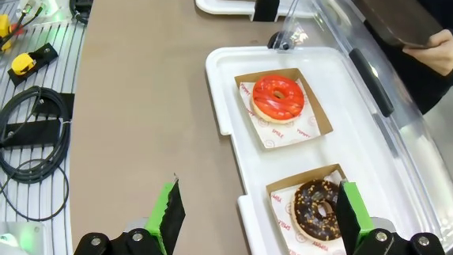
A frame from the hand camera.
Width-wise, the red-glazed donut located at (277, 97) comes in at 0.09 metres.
